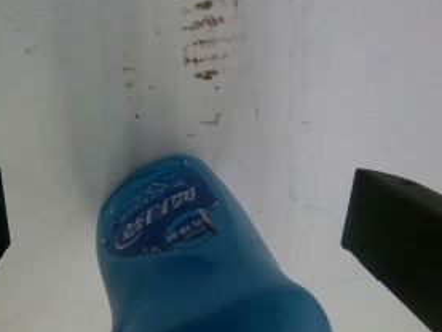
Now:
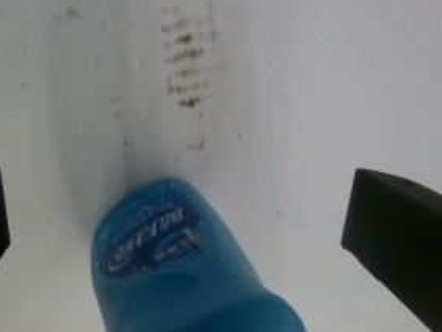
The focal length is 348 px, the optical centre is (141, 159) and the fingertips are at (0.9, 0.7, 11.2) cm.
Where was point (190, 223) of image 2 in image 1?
[204, 203]
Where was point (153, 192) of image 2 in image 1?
[164, 168]
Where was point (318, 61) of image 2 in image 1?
[346, 35]
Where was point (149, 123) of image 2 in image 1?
[162, 95]
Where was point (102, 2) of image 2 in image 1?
out of view
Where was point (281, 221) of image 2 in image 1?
[295, 203]
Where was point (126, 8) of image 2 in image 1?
out of view
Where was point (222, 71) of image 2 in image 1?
[243, 41]
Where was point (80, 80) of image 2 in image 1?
[90, 46]
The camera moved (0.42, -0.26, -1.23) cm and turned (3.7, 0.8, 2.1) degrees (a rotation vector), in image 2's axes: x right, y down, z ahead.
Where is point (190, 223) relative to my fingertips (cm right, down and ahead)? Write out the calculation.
Same point in image 1: (204, 203)
Lens distortion: small
With the camera's turn undone = (204, 203) rotated by (-3.7, -0.8, -2.1) degrees = (202, 224)
Parallax in x = 202 − 190 = 12 px
Pixels from centre = 202 − 141 = 61 px
Depth = (focal length × move right − pixels from centre × move ahead) / parallax = (348 × 0.42 − 61 × (-1.23)) / 12 = (146.16 − (-75.03)) / 12 = 221.19 / 12 = 18.4 cm
Right of the camera = (x − centre x) × depth / focal length = (190 − 141) × 18.4 / 348 = 2.6 cm
Down from the camera = (y − centre y) × depth / focal length = (223 − 159) × 18.4 / 348 = 3.4 cm
Offset = (right, down, depth) − fingertips = (2.6, 3.4, 18.4) − (0.9, 0.7, 11.2) = (1.7, 2.7, 7.2) cm
If I closed now, would that point be between the fingertips? no
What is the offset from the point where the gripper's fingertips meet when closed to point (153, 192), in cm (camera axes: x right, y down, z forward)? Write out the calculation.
Same point in image 1: (164, 168)
Lens distortion: small
With the camera's turn undone = (164, 168) rotated by (-3.7, -0.8, -2.1) degrees = (160, 190)
Parallax in x = 160 − 153 = 7 px, too small to triangulate
Depth by eye ≈ 25.8 cm
Right of the camera = (x − centre x) × depth / focal length = (153 − 141) × 25.8 / 348 = 0.9 cm
Down from the camera = (y − centre y) × depth / focal length = (192 − 159) × 25.8 / 348 = 2.4 cm
Offset = (right, down, depth) − fingertips = (0.9, 2.4, 25.8) − (0.9, 0.7, 11.2) = (0.0, 1.7, 14.6) cm
If I closed now, would that point be between the fingertips? no
